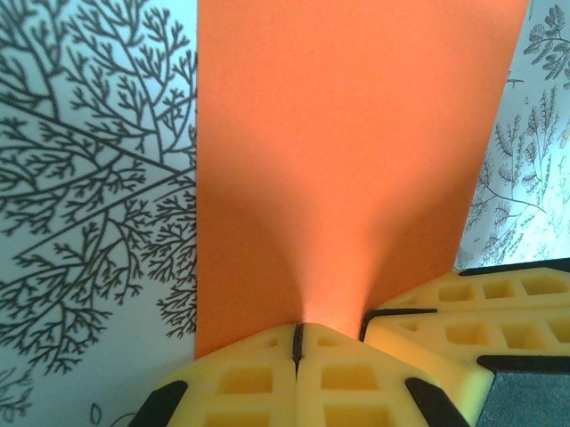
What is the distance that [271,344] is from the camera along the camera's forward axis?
79 millimetres

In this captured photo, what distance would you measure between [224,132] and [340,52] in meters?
0.031

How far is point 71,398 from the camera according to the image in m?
0.061

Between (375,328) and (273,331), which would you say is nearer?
(273,331)

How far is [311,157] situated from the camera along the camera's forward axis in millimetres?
77

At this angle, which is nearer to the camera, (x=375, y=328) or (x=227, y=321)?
(x=227, y=321)

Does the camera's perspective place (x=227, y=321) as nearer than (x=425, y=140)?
Yes

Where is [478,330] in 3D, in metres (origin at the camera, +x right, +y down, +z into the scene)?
(0.052, 0.032, 0.094)

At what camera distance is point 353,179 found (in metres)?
0.088

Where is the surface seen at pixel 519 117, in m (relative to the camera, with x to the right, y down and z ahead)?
(0.095, -0.040, 0.141)

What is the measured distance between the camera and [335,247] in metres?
0.092

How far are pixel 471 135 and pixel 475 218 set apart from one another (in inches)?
1.65

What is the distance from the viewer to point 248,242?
7.4cm

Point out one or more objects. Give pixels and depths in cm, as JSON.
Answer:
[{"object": "paper", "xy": [356, 133], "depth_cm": 8.4}]

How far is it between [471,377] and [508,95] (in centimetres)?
10.4

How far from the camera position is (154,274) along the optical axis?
6.3 centimetres

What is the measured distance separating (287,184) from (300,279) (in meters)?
0.026

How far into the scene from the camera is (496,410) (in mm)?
79
